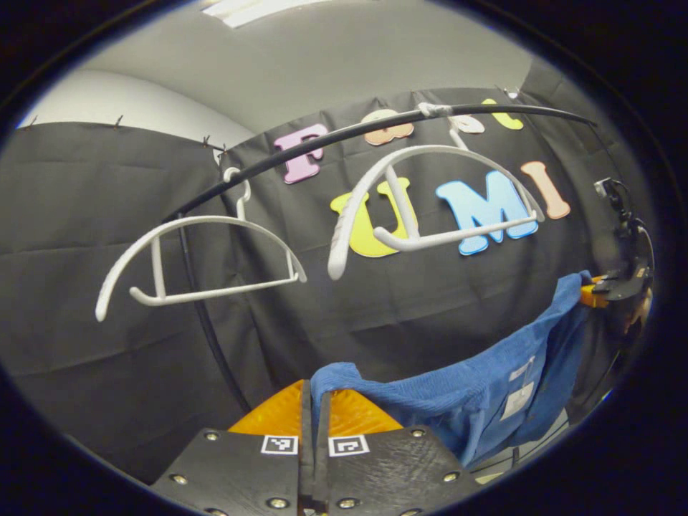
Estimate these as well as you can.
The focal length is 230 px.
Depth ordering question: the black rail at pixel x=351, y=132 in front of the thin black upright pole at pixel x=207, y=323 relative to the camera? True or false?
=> true
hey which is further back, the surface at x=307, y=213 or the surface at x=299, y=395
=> the surface at x=307, y=213
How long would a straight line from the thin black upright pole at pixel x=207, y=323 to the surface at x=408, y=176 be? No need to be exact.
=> 83 cm
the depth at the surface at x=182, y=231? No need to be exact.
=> 33 cm
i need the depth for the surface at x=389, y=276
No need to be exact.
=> 75 cm
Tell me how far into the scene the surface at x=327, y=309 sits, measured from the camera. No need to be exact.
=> 79 cm
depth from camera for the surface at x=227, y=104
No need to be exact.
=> 176 cm
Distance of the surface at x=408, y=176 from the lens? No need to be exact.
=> 80 cm
